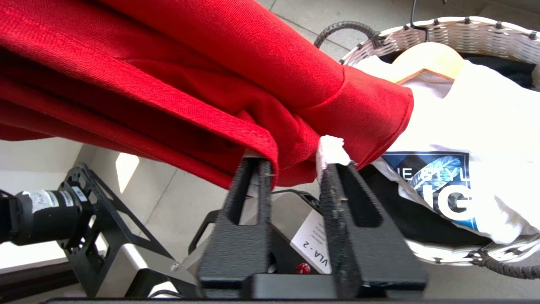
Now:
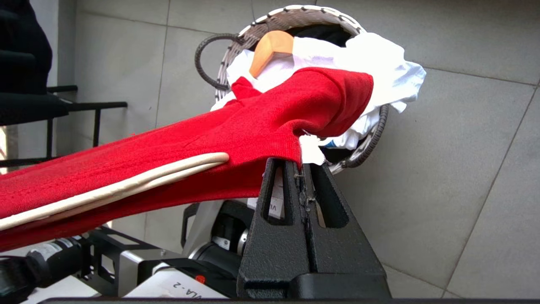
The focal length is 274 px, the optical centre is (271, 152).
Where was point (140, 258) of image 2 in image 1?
[143, 263]
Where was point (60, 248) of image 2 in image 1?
[57, 203]
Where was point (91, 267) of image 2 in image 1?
[82, 239]
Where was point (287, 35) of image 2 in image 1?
[456, 54]
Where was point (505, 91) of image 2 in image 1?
out of view
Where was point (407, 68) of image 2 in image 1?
out of view
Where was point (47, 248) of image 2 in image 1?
[42, 198]
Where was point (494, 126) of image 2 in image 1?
out of view
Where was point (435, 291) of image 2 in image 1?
out of view
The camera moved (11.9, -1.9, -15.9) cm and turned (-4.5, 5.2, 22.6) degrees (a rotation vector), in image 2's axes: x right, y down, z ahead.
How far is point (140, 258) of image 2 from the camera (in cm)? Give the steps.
Match in image 1: (143, 263)
Lens distortion: small
Without the rotation = (143, 263) rotated by (4.5, -5.2, -22.6) degrees = (167, 288)
Parallax in y = 288 - 258 = 30 px
Pixels from centre = 288 - 152 = 136 px
Depth = (focal length × move down - pixels from centre × move ahead) / parallax = (274 × (-1.9) - 136 × (-15.9)) / 30 = (-520.6 - (-2162.4)) / 30 = 1641.8 / 30 = 54.7 cm
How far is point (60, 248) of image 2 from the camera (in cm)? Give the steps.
Match in image 1: (57, 203)
Lens distortion: small
Without the rotation = (57, 203) rotated by (4.5, -5.2, -22.6) degrees = (55, 271)
Parallax in y = 271 - 248 = 23 px
Pixels from centre = 271 - 152 = 119 px
Depth = (focal length × move down - pixels from centre × move ahead) / parallax = (274 × (-1.9) - 119 × (-15.9)) / 23 = (-520.6 - (-1892.1)) / 23 = 1371.5 / 23 = 59.6 cm
